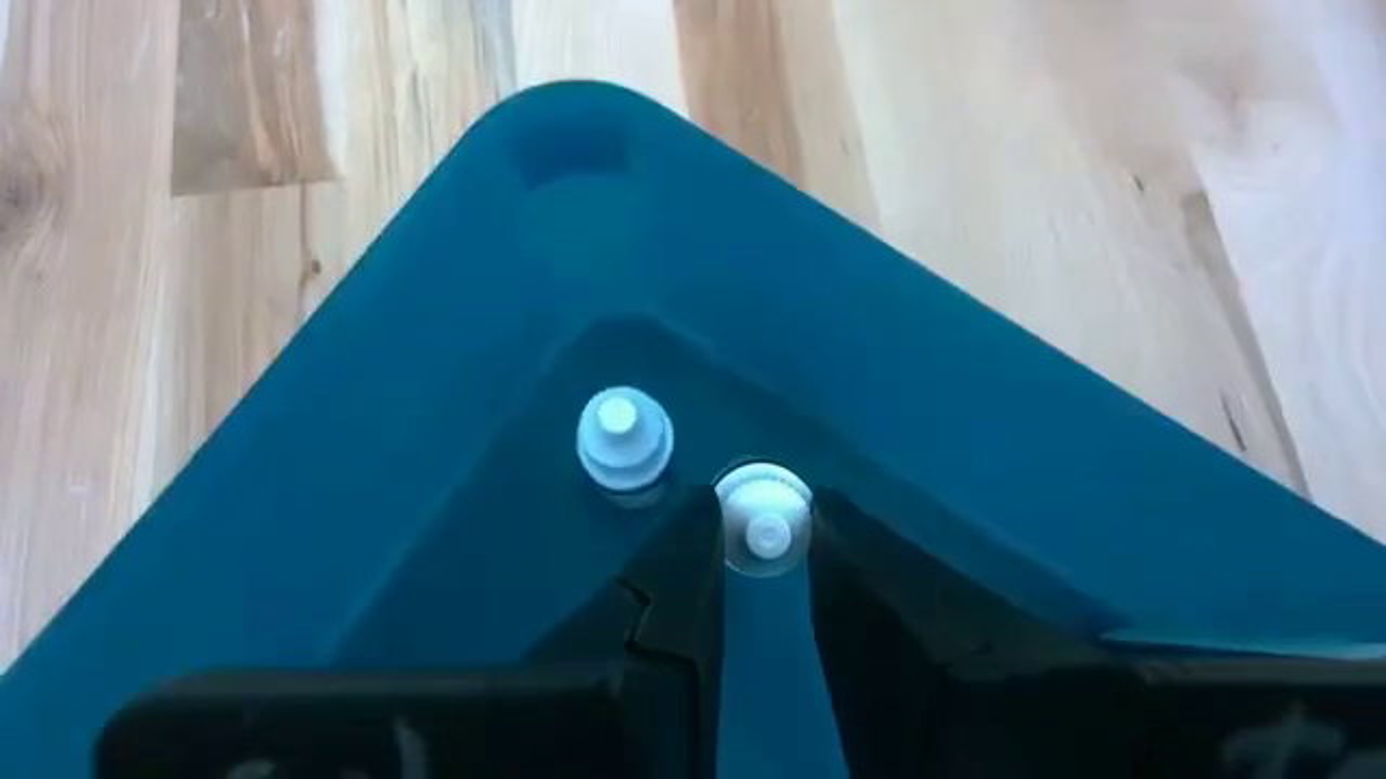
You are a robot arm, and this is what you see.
Would the white cap at (622, 423) make it through a 0.03m-wide passage?
Yes.

